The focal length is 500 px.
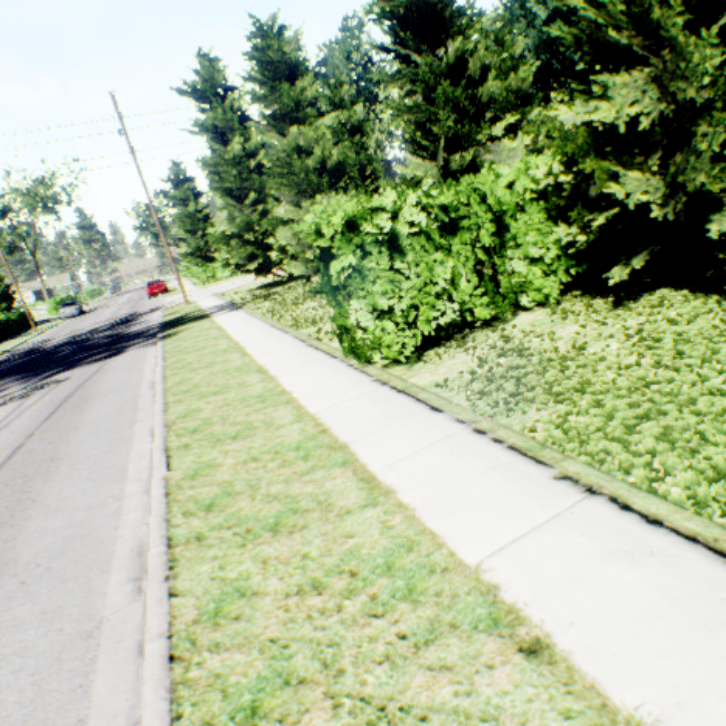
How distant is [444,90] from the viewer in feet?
44.4

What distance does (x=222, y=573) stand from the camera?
4.24 m

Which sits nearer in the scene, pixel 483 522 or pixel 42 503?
pixel 483 522

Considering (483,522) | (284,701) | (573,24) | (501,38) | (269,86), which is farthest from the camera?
(573,24)

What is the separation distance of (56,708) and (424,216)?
6660 millimetres

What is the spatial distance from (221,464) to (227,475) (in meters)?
0.39

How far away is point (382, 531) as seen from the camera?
13.4 ft

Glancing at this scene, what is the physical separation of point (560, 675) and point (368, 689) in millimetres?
1022

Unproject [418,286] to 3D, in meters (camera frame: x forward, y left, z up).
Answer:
(7.83, -0.91, 1.25)

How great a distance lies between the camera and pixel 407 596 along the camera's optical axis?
3.36 m

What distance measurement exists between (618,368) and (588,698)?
13.9ft

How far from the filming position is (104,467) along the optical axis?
7.76 metres

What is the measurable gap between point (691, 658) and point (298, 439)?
4.65 m

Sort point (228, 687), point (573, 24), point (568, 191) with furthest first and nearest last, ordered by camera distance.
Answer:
1. point (573, 24)
2. point (568, 191)
3. point (228, 687)

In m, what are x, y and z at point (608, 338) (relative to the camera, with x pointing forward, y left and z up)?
(6.83, -3.56, 0.36)

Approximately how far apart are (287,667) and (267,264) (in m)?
24.9

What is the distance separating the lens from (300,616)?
11.5 feet

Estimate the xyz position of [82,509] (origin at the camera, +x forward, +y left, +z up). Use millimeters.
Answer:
(6548, 3362, -1746)

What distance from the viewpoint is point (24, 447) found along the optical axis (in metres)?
10.0

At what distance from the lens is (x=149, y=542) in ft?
17.4

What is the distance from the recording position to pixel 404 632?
3103 mm

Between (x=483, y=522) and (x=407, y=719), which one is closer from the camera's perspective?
(x=407, y=719)

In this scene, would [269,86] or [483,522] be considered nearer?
[483,522]
